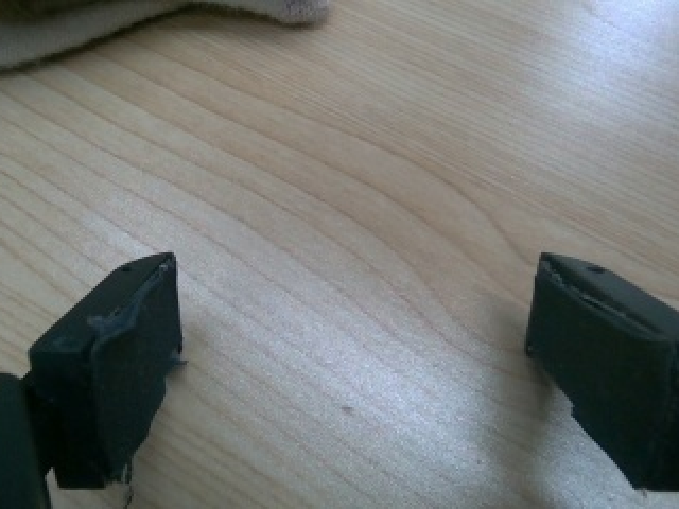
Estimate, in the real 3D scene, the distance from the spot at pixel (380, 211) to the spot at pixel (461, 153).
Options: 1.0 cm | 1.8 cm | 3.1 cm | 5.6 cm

3.1 cm

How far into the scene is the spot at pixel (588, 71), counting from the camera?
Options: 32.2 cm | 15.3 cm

15.3 cm

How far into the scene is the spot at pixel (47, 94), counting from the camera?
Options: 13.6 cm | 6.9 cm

13.6 cm

